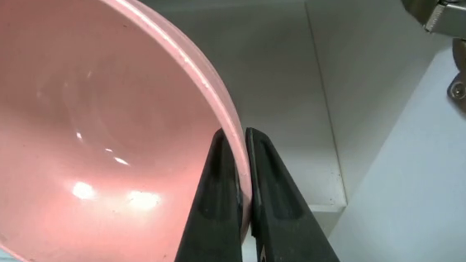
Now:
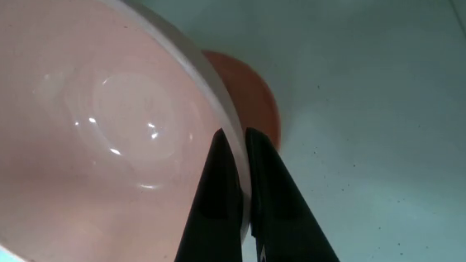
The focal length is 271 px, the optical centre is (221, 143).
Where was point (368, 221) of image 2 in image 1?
hidden
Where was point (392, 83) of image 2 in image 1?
[287, 104]
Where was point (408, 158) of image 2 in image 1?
[289, 134]
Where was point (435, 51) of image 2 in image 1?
[308, 92]
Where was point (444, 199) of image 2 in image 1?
[300, 150]
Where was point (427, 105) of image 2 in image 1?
[301, 114]
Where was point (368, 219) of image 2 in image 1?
hidden
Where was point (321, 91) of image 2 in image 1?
[254, 106]
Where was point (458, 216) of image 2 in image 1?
[304, 156]
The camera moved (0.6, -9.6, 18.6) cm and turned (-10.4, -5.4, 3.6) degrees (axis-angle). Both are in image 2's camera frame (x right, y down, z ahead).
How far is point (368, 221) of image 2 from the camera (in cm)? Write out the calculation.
Same point in image 1: hidden, so can't triangulate
Depth by eye ≈ 16.1 cm
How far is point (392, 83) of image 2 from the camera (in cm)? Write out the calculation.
Same point in image 1: (287, 104)
Lens distortion: small
With the camera's turn undone = (287, 104) rotated by (10.4, 5.4, -3.6) degrees = (314, 45)
Shift in x = 314 - 392 = -78 px
Pixels from centre = 314 - 221 = 93 px
Depth = (focal length * move right - pixels from centre * move ahead) / shift = (271 * 0.6 - 93 * 18.6) / (-78) = (162.6 - 1729.8) / (-78) = -1567.2 / (-78) = 20.1 cm
